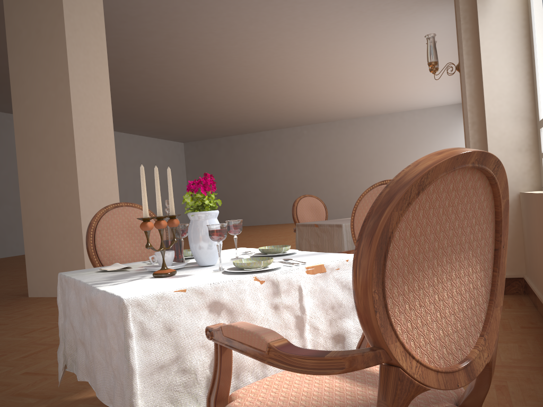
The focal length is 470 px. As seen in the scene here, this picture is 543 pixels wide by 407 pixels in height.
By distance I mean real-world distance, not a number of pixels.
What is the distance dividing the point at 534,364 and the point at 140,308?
2.00 meters

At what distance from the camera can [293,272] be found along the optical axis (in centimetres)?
131

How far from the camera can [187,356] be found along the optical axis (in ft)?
3.67

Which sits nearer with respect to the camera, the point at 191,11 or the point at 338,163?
the point at 191,11

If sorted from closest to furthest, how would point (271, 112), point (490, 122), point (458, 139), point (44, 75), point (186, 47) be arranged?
1. point (490, 122)
2. point (44, 75)
3. point (186, 47)
4. point (271, 112)
5. point (458, 139)

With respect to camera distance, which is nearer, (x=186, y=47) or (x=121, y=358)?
(x=121, y=358)

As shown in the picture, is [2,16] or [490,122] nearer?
[490,122]

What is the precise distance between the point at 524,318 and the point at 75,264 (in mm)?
4421

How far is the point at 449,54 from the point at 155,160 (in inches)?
492

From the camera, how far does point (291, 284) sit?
1.30 metres

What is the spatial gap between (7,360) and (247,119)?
14.7 m

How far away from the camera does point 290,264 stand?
4.43 ft

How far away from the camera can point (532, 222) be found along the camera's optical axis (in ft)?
10.2

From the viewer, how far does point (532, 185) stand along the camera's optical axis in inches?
142

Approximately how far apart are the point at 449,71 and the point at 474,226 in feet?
42.6

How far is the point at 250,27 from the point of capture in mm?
8277

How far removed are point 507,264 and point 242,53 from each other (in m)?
7.42

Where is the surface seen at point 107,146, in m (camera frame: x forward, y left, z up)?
(5.67, 1.98, 0.76)

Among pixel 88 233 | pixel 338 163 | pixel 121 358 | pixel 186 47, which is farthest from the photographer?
pixel 338 163

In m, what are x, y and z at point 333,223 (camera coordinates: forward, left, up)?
(3.54, -0.46, -0.11)

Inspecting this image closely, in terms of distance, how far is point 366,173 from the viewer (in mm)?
18569

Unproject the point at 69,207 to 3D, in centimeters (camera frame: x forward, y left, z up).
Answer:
(526, 226, 2)

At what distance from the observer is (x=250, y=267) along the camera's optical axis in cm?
130
